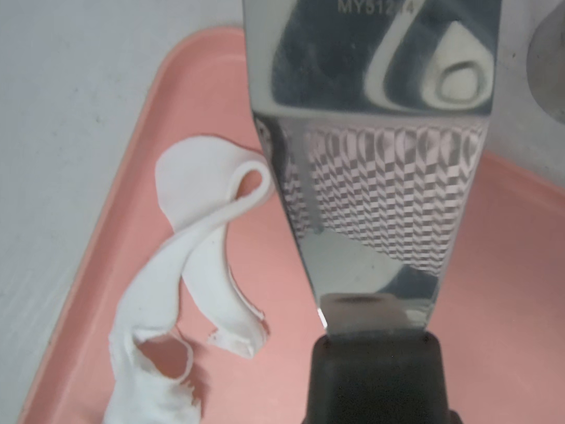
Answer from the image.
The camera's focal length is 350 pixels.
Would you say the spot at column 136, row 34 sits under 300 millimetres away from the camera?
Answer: Yes
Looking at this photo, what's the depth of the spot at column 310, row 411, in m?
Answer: 0.079 metres
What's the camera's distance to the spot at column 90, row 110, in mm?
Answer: 195 millimetres
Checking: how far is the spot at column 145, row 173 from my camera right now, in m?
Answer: 0.192 metres
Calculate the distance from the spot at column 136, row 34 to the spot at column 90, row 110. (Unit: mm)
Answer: 42 millimetres
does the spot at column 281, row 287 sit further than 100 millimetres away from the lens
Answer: Yes
